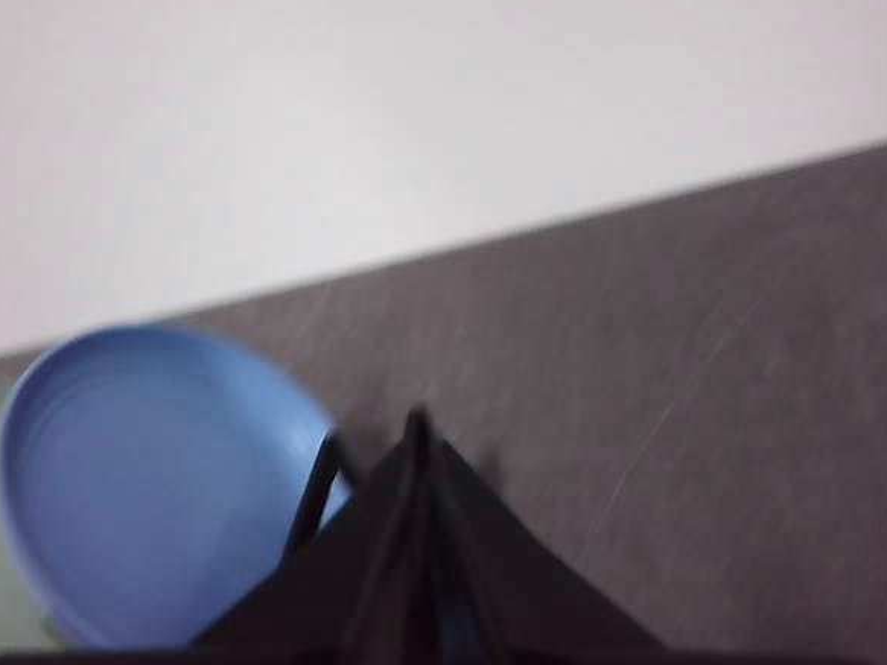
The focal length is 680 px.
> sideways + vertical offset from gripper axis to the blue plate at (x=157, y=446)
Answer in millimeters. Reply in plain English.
The sideways and vertical offset from the gripper's axis to the blue plate at (x=157, y=446) is 135 mm left and 128 mm down.
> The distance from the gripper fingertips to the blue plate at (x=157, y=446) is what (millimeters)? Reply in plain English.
The Euclidean distance from the gripper fingertips to the blue plate is 274 mm.
